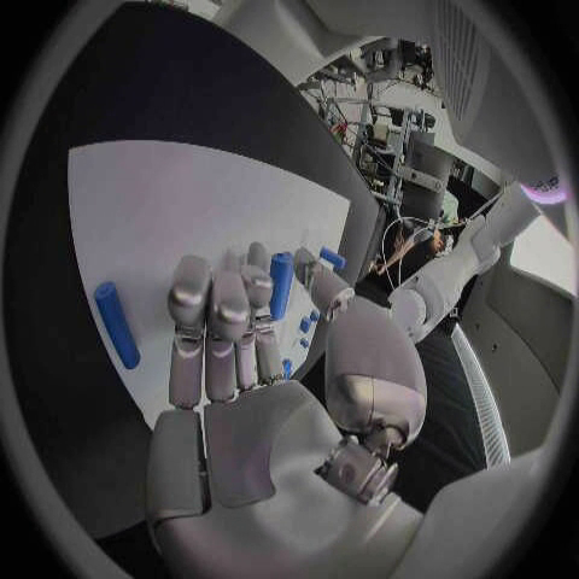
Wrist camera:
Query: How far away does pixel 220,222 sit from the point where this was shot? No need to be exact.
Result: 4 inches
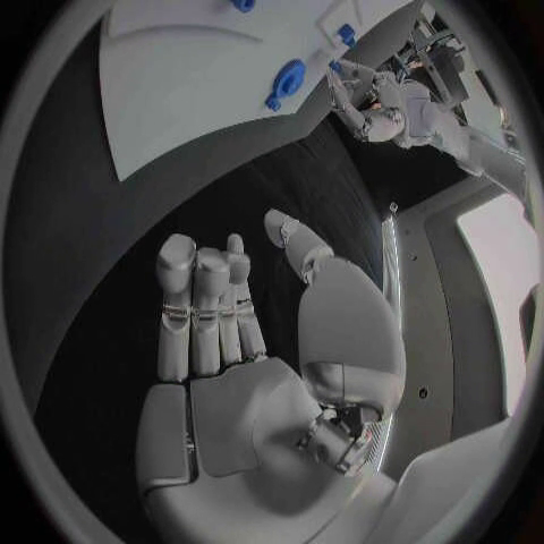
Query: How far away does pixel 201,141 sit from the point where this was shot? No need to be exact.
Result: 7 inches
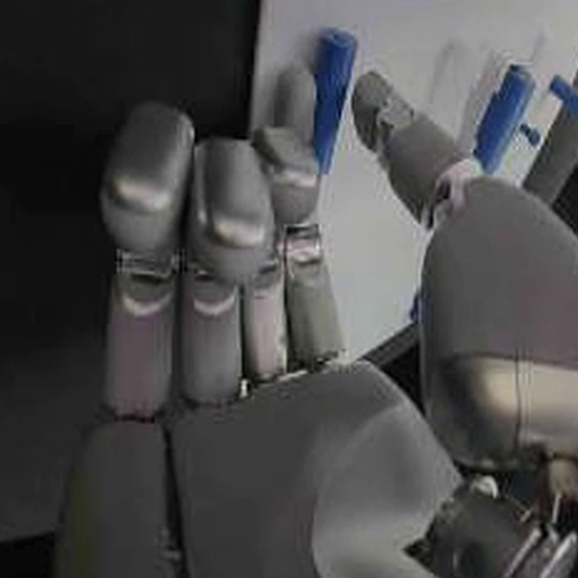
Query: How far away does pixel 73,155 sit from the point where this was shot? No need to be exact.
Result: 4 inches
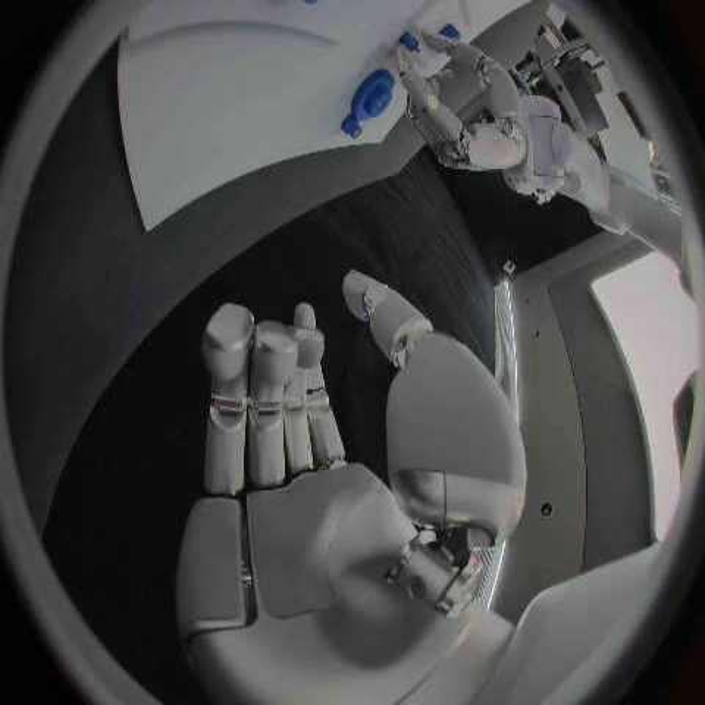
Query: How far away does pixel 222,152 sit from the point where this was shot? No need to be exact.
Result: 4 inches
